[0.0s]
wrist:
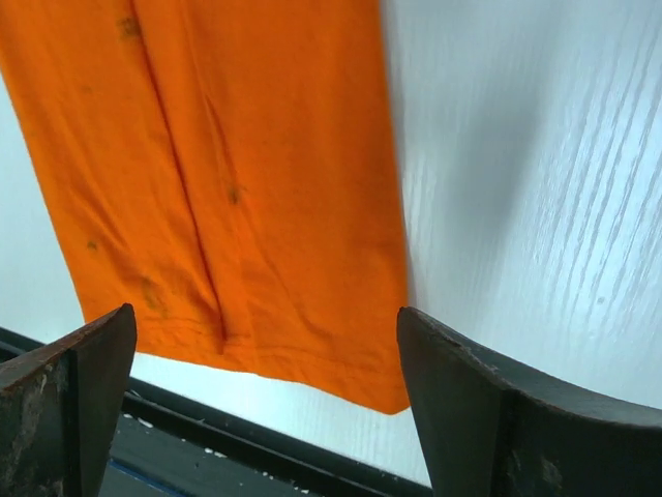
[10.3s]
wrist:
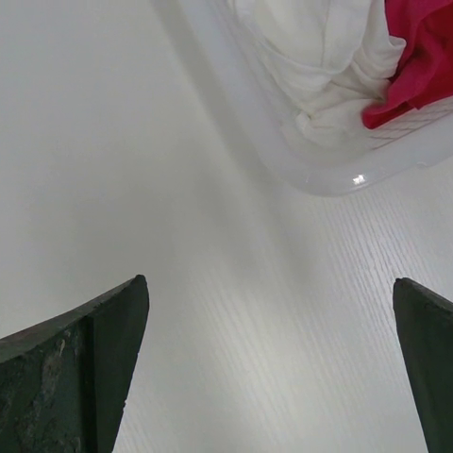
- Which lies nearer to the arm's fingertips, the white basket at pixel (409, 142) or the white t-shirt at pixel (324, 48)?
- The white basket
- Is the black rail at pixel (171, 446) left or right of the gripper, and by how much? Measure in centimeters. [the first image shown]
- 7.7cm left
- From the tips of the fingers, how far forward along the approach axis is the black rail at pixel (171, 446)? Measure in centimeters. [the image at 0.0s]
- 2.6cm
